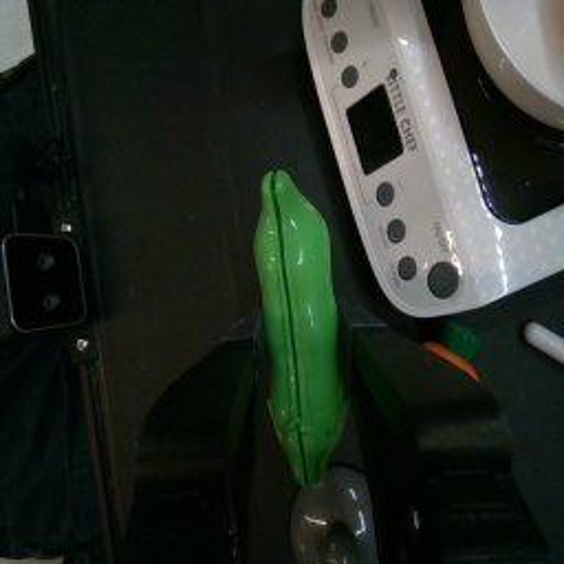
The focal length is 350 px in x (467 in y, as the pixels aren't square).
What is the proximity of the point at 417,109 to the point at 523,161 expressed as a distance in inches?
2.18

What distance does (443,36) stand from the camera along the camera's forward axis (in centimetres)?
17.5

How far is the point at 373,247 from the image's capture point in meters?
0.19

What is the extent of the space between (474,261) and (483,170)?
0.114ft

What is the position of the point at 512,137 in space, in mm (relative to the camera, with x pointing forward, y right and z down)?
(170, 113, -53)

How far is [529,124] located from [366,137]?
79 millimetres

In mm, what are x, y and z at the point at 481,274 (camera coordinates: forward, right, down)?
(168, 96, -2)

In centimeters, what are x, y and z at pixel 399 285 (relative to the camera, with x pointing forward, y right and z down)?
(18.1, 6.1, 0.2)

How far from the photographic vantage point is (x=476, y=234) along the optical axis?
0.17m

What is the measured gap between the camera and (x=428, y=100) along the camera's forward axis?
171 millimetres

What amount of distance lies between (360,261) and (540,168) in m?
0.10

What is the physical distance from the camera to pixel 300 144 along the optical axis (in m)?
0.22

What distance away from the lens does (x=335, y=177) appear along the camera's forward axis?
0.22 m

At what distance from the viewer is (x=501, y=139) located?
17.1cm

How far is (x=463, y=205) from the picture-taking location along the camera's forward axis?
169 millimetres

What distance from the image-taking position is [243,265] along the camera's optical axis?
0.755 feet

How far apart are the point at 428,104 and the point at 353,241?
0.07 m
